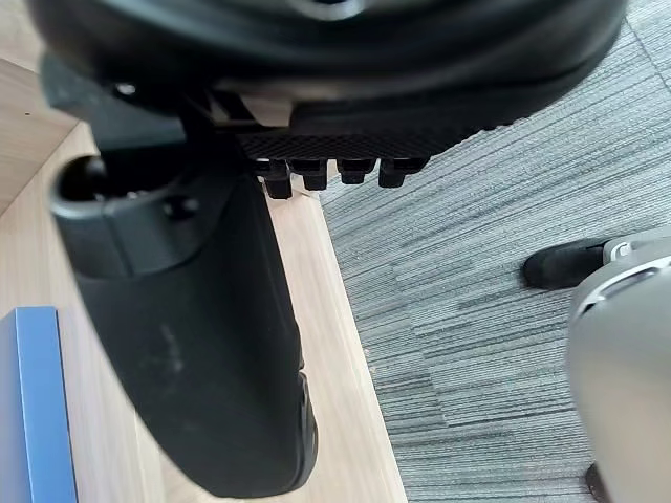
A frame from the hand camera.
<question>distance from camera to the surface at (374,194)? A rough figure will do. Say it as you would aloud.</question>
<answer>Sixty-five centimetres.</answer>
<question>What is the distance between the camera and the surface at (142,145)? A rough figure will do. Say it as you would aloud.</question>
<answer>Five centimetres.</answer>
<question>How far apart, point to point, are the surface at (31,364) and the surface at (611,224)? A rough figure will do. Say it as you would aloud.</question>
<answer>Seventy-four centimetres.</answer>
